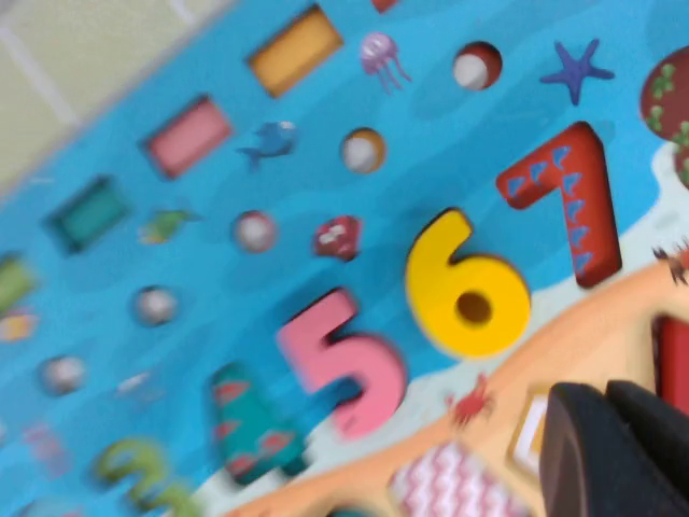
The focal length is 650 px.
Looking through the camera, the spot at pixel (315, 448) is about 204 mm away.
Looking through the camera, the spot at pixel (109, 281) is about 211 mm away.
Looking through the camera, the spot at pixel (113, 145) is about 204 mm away.
